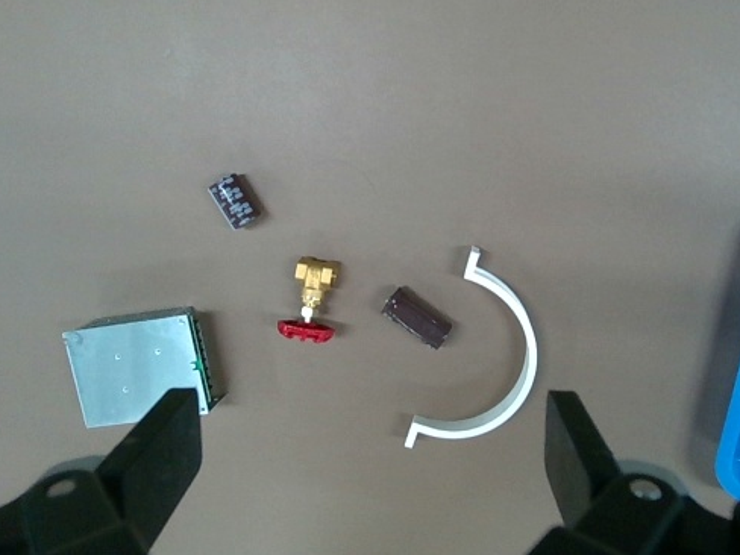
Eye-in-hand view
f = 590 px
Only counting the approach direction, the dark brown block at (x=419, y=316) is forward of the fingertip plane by 36.5 centimetres.
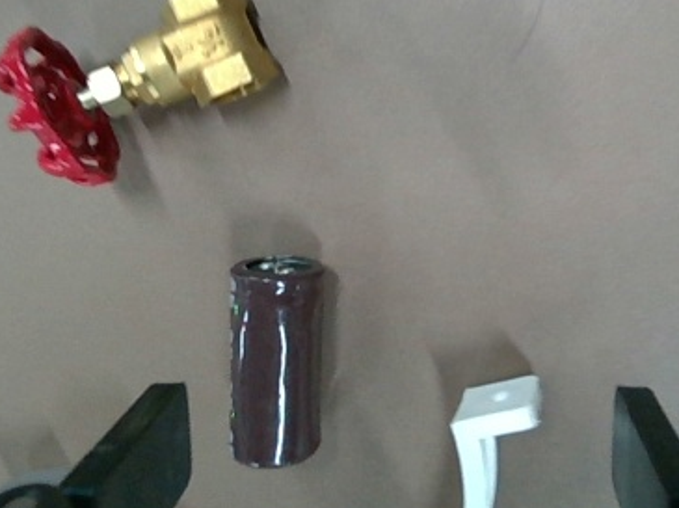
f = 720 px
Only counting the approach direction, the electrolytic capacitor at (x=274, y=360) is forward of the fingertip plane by 5.9 centimetres.
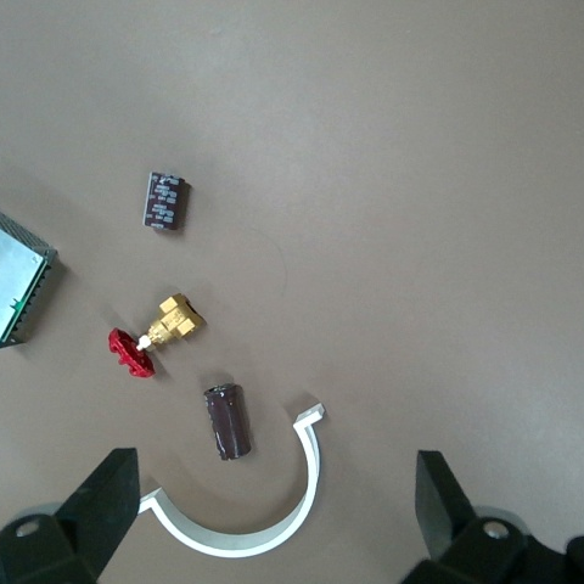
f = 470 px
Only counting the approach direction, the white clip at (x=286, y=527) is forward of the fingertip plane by 23.9 centimetres.
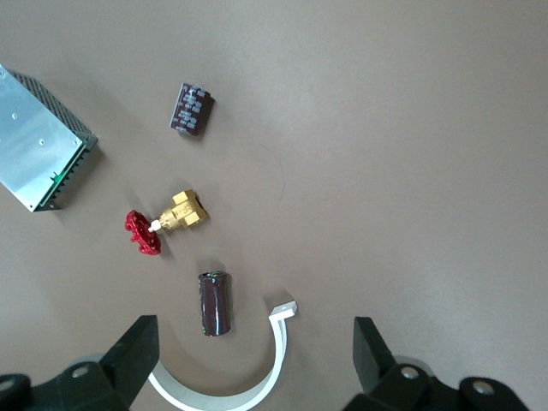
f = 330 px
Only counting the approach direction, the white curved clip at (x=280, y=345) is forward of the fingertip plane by 16.0 centimetres.
